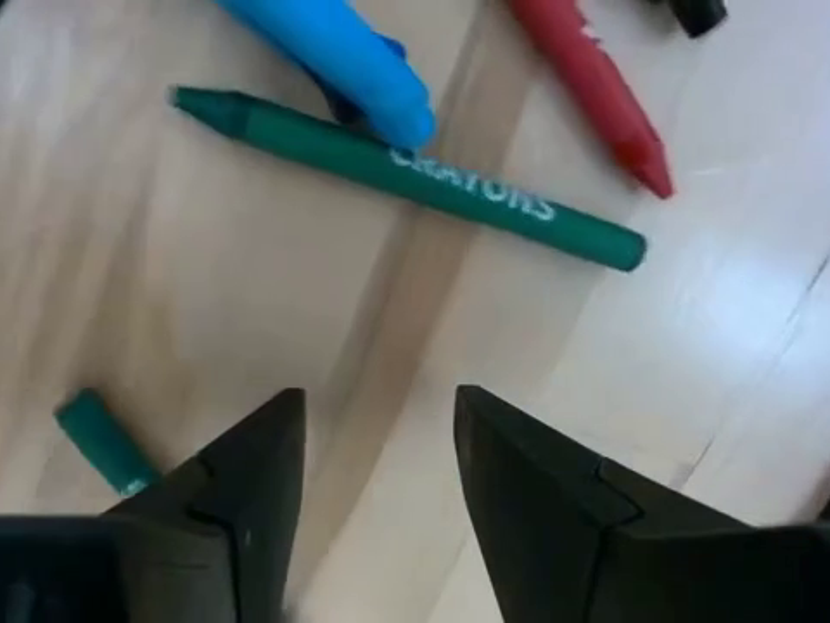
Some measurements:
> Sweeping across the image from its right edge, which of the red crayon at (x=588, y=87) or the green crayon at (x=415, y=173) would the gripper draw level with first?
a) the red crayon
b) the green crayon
a)
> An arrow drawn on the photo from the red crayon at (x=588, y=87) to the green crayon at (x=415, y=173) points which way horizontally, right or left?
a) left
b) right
a)
